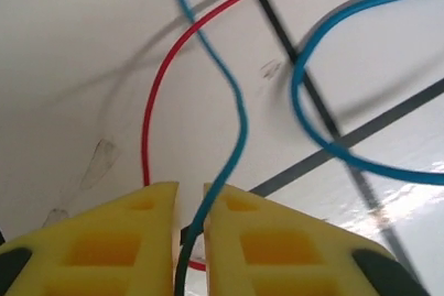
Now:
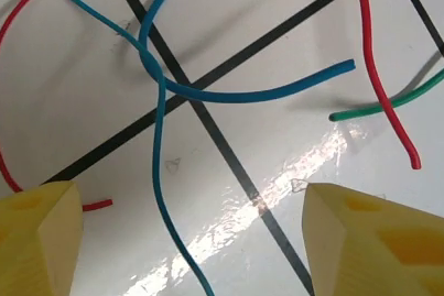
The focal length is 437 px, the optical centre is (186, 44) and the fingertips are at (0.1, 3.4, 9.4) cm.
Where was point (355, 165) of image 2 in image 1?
out of view
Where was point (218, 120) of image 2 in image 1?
[374, 180]
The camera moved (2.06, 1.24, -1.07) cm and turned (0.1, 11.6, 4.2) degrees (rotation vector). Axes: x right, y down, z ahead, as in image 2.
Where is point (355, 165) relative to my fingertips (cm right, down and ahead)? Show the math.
In image 1: out of view, so can't triangulate
Depth: about 16.0 cm
Right of the camera = (x - centre x) * depth / focal length = (355 - 186) * 16.0 / 437 = 6.2 cm
Down from the camera = (y - centre y) * depth / focal length = (165 - 44) * 16.0 / 437 = 4.4 cm
Offset = (right, down, depth) - fingertips = (6.2, 4.4, 16.0) - (0.1, 3.4, 9.4) = (6.1, 1.0, 6.6) cm
Would closing now pinch that exact spot? no
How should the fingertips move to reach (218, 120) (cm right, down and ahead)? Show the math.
In image 1: (374, 180)
Lens distortion: small
With the camera's turn undone = (374, 180) rotated by (-0.1, -11.6, -4.2) degrees = (285, 162)
Parallax in x = 285 - 218 = 67 px
Pixels from centre = 285 - 186 = 99 px
Depth = (focal length * move right - pixels from centre * move ahead) / parallax = (437 * 2.06 - 99 * (-1.07)) / 67 = (900.22 - (-105.93)) / 67 = 1006.15 / 67 = 15.0 cm
Right of the camera = (x - centre x) * depth / focal length = (218 - 186) * 15.0 / 437 = 1.1 cm
Down from the camera = (y - centre y) * depth / focal length = (120 - 44) * 15.0 / 437 = 2.6 cm
Offset = (right, down, depth) - fingertips = (1.1, 2.6, 15.0) - (0.1, 3.4, 9.4) = (1.0, -0.8, 5.6) cm
Would closing now pinch that exact spot? no
